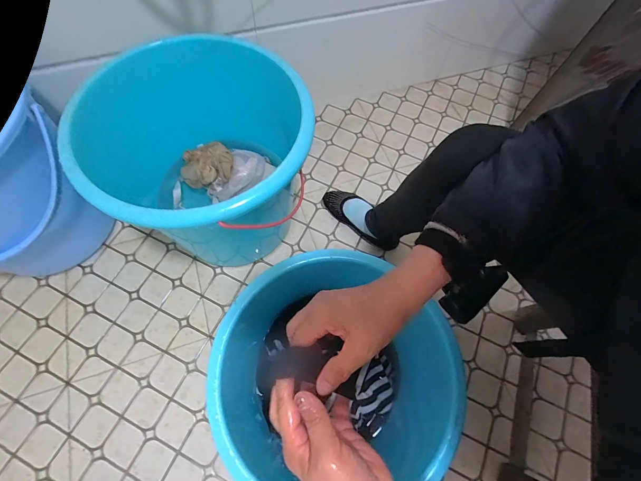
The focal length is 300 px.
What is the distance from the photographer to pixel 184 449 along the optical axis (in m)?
0.621

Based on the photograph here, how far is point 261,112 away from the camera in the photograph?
67.1cm

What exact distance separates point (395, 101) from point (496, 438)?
98.7 cm

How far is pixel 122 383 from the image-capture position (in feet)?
2.181

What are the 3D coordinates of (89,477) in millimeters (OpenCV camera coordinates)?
(-455, 467, 598)

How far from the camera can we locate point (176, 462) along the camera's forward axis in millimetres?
614

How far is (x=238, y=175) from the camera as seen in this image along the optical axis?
28.83 inches

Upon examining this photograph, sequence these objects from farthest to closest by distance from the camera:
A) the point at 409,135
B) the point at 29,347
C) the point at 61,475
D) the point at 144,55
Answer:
the point at 409,135 > the point at 29,347 > the point at 61,475 > the point at 144,55

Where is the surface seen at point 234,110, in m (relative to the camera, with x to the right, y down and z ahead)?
(-0.195, -0.293, 0.686)

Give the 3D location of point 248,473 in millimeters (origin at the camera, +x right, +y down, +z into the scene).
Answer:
(-85, 274, 358)

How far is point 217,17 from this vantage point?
27.30 inches

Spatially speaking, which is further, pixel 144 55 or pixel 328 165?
pixel 328 165

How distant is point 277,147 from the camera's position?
29.00 inches

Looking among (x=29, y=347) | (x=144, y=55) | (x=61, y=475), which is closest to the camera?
(x=144, y=55)

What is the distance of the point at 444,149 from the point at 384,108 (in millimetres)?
664

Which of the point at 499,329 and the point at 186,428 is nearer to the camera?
the point at 186,428

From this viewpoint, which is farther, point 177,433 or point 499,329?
point 499,329

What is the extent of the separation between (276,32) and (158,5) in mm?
271

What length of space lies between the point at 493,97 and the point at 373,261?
979mm

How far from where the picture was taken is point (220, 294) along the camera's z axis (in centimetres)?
74.3

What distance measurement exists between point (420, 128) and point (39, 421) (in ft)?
4.017

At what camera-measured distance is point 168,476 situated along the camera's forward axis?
1.986 ft

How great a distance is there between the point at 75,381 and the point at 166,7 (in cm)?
80.9
